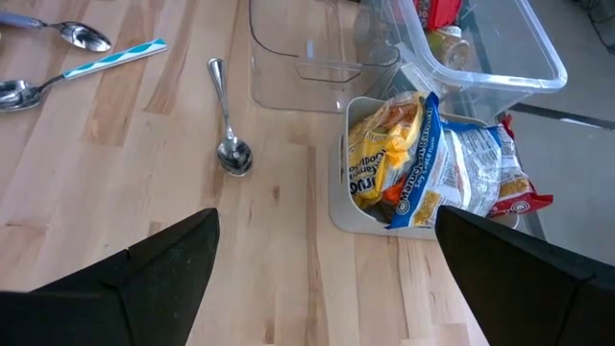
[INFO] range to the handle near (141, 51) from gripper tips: 15.1 in.
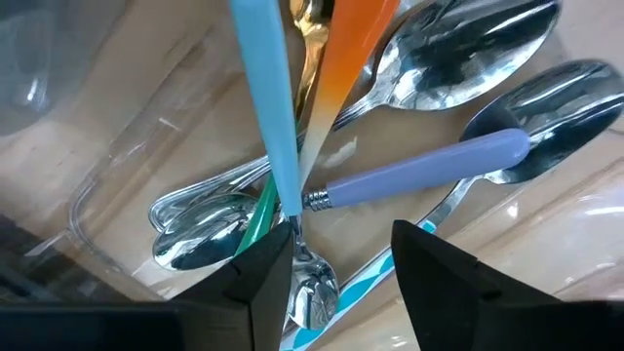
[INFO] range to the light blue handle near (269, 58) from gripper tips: 2.4 in.
